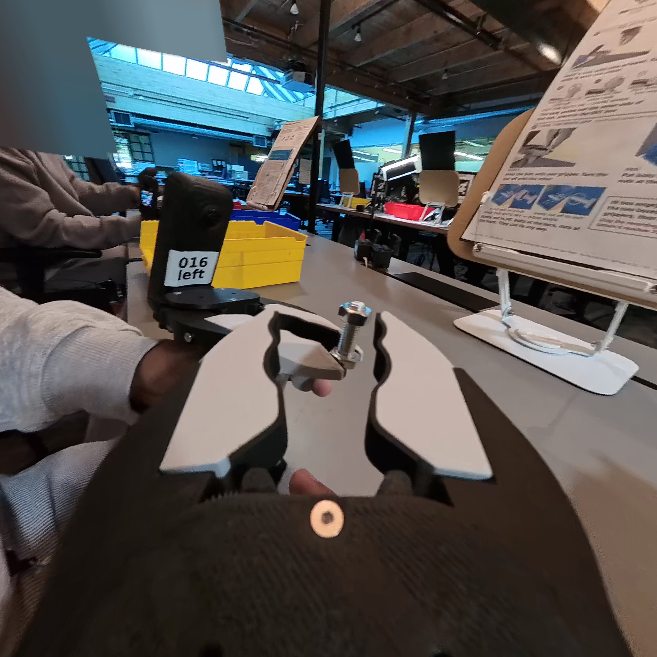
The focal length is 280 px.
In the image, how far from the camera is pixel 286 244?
559mm

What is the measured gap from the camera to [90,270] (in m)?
0.89

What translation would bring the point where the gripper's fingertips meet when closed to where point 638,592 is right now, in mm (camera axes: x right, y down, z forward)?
(189, 168, 23)

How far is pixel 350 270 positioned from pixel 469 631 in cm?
75.5

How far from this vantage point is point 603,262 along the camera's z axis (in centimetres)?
31.5

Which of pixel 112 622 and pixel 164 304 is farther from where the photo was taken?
pixel 164 304

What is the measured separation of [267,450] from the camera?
0.07m

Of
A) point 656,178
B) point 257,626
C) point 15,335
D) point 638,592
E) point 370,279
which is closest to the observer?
point 257,626

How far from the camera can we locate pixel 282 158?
1.29m

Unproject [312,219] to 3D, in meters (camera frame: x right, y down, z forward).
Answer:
(-0.103, -0.701, 1.779)

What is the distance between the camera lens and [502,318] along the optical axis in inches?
20.17

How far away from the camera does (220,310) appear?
7.78 inches

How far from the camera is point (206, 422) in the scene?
0.07m

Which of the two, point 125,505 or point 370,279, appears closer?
point 125,505

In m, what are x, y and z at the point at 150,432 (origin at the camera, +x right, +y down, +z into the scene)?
(-0.045, 0.026, 0.070)

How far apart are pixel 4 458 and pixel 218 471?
1.38 metres

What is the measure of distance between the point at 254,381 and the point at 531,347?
486 mm

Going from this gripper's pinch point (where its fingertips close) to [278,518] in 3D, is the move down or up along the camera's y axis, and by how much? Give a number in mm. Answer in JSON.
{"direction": "down", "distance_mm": 42}

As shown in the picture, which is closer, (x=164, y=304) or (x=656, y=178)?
(x=164, y=304)

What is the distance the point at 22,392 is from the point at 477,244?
1.746 ft

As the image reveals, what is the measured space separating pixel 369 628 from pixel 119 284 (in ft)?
3.91

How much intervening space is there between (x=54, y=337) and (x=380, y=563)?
0.949 feet

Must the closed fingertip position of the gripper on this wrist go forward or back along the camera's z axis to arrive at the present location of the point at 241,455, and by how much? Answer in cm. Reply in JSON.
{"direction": "back", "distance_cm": 8.0}

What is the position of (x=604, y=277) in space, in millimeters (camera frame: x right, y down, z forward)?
(303, -56, 303)

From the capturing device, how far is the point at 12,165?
665 millimetres

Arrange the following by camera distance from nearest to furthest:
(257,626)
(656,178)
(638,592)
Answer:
(257,626) < (638,592) < (656,178)

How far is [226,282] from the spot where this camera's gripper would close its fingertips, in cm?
43.9
